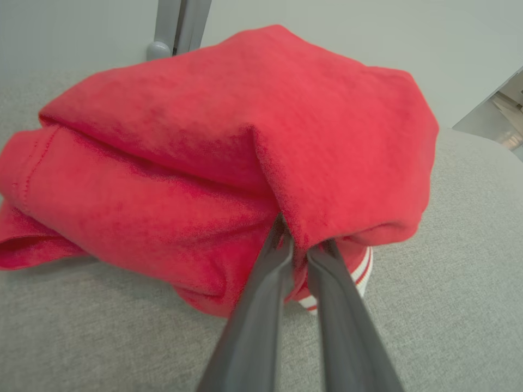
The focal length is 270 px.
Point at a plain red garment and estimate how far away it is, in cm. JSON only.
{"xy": [250, 128], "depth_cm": 9.8}
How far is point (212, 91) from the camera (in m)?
0.117
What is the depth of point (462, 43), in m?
0.674
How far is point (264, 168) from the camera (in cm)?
9.6
